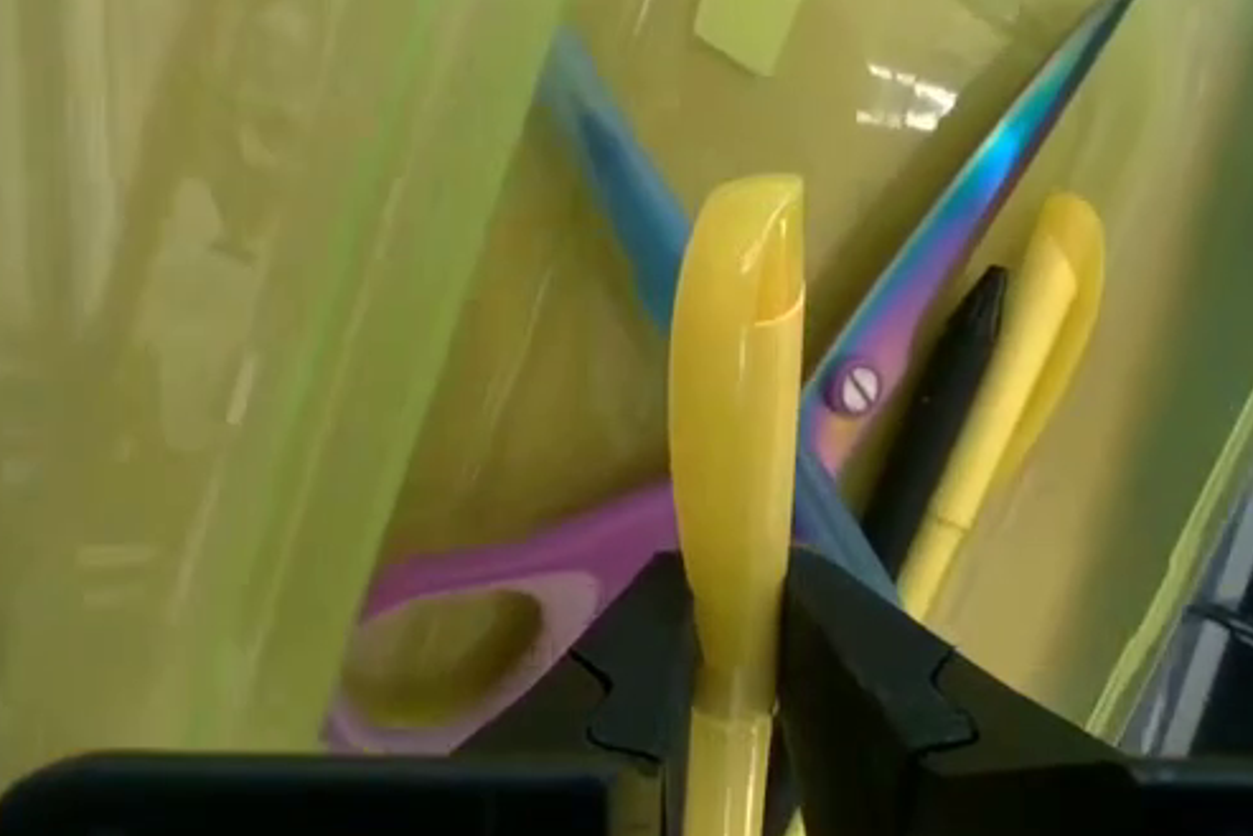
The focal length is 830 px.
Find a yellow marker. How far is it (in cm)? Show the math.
Pixel: (740, 296)
Opposite edges: (678, 529), (788, 535)
Size in the image = √((788 − 678)² + (535 − 529)²) = 110 px
Real size ≈ 1.2 cm
Depth = focal length × real size / size in the image = 830 × 1.2 / 110 = 9.1 cm
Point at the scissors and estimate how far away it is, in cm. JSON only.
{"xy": [570, 567], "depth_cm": 12.7}
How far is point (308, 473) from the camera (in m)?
0.12
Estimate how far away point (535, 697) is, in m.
0.07
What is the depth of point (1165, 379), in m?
0.19
